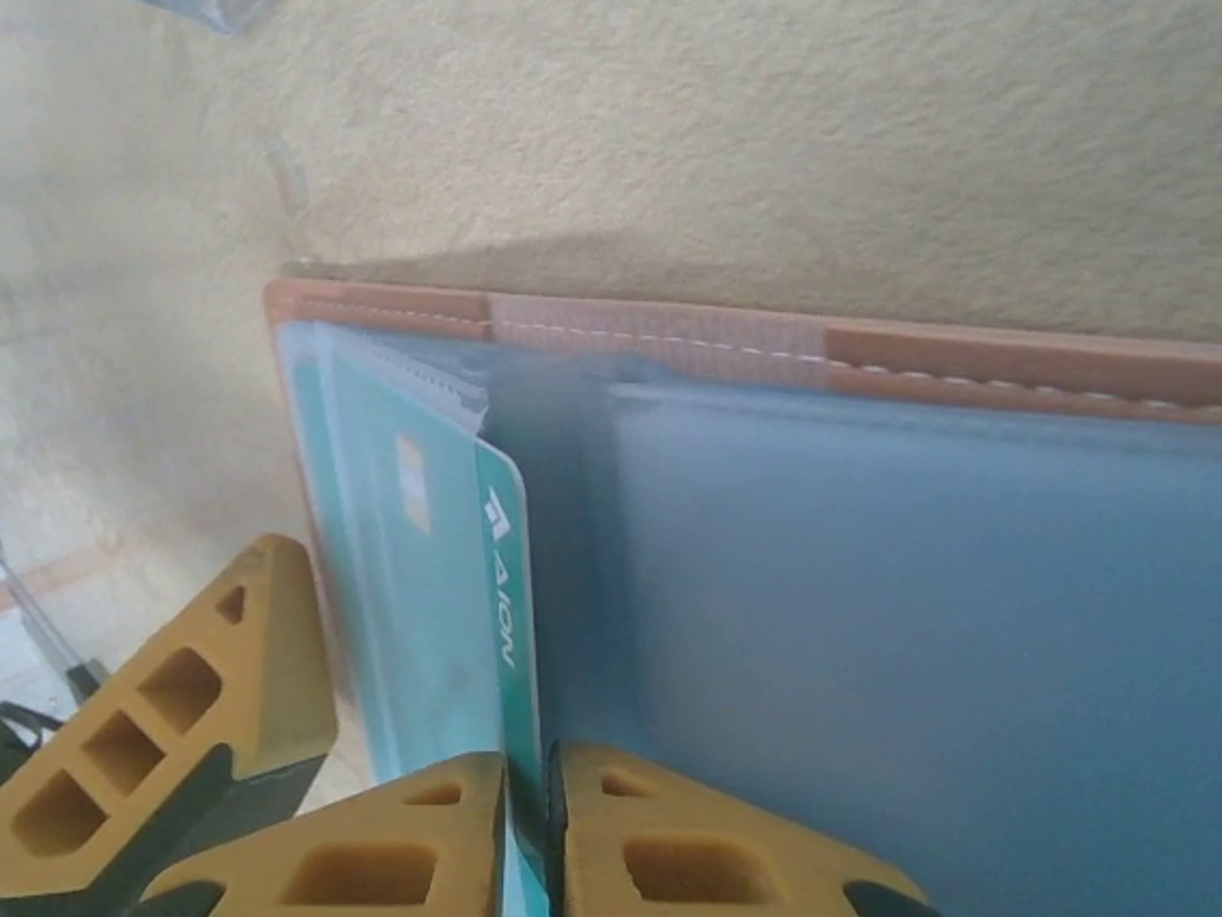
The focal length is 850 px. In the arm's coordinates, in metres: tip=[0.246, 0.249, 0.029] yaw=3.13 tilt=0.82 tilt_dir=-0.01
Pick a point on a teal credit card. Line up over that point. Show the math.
Teal credit card: pixel (504, 614)
Spot straight below the gripper: (626, 719)
Gap right in the image ≈ -0.009 m
Gap up in the image ≈ 0.017 m
Image right, in the arm's axes = (cos(yaw), sin(yaw)) = (cos(3.13), sin(3.13)) = (-1.000, 0.012)
Image up, in the arm's axes = (-sin(yaw), cos(yaw)) = (-0.012, -1.000)
Move = gap right × image right + gap up × image up = -0.009 × (-1.000, 0.012) + 0.017 × (-0.012, -1.000) = (0.009, -0.017) m
Goal = tip + move = (0.246, 0.249) + (0.009, -0.017) = (0.255, 0.232) m
Distance to move = √(0.009² + (-0.017)²) = 0.019 m
Lined up before the move (within 0.02 m)? 0.019 < 0.02, so yes
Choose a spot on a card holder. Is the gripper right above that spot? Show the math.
Card holder: pixel (878, 657)
Spot straight below the gripper: (626, 719)
Gap right in the image ≈ 0.026 m
Gap up in the image ≈ 0.023 m
Image right, in the arm's axes = (cos(yaw), sin(yaw)) = (cos(3.13), sin(3.13)) = (-1.000, 0.012)
Image up, in the arm's axes = (-sin(yaw), cos(yaw)) = (-0.012, -1.000)
Move = gap right × image right + gap up × image up = 0.026 × (-1.000, 0.012) + 0.023 × (-0.012, -1.000) = (-0.026, -0.023) m
Goal = tip + move = (0.246, 0.249) + (-0.026, -0.023) = (0.220, 0.226) m
Distance to move = √((-0.026)² + (-0.023)²) = 0.035 m
Lined up (within 0.02 m)? 0.035 ≥ 0.02, so no
